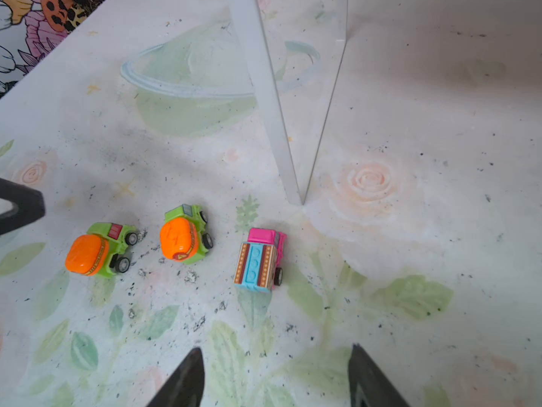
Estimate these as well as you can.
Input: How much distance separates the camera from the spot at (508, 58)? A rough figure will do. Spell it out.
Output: Two hundred forty-five millimetres.
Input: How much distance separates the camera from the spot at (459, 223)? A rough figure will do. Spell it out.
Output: One hundred eighty-nine millimetres.
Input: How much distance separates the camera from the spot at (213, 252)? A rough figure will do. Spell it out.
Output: Two hundred twenty millimetres.
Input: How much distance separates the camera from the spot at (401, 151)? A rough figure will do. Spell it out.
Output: Two hundred twenty-five millimetres.
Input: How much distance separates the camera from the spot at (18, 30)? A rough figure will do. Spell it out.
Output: Four hundred thirty-six millimetres.
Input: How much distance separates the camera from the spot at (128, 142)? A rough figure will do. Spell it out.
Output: Three hundred one millimetres.
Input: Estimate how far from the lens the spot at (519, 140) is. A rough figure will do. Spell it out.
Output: Two hundred seven millimetres.
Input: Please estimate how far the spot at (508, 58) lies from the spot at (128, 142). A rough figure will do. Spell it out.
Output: Four hundred two millimetres.
